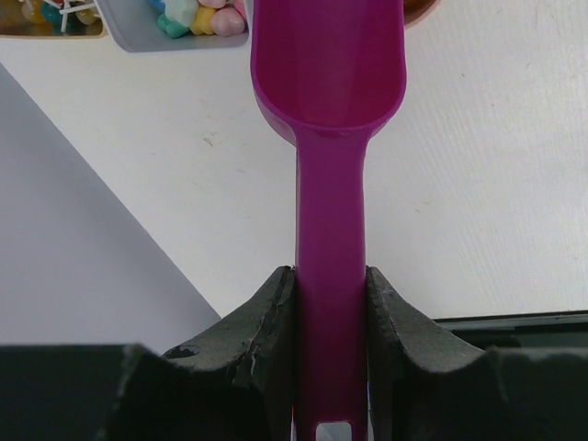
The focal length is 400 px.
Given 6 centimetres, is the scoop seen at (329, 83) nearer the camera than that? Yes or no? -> no
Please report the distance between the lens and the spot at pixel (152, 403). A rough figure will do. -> 4 centimetres
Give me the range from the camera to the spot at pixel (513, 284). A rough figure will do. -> 34 centimetres
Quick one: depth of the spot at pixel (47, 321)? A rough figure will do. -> 44 centimetres
